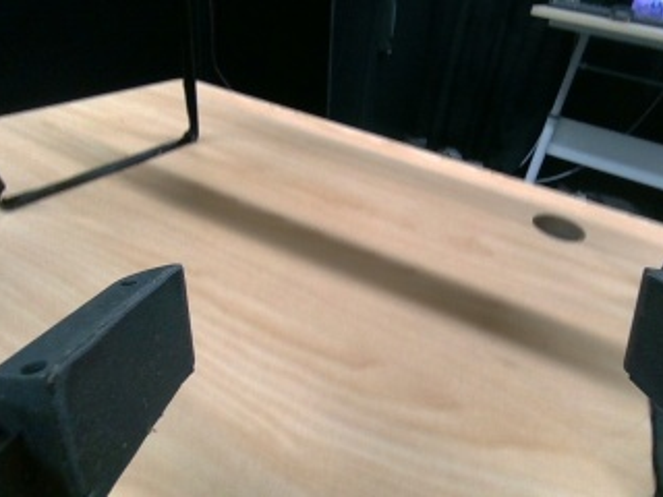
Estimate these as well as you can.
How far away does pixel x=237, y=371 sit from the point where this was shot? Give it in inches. 10 in.
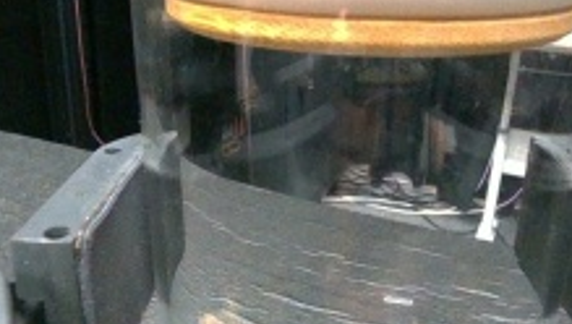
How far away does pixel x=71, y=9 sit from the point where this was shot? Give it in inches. 53 in.
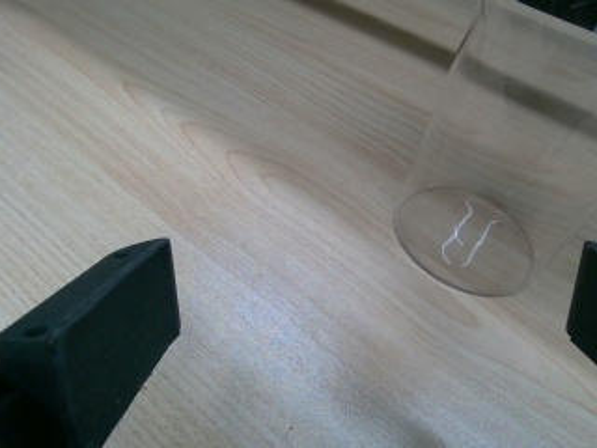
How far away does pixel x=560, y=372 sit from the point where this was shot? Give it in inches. 5 in.
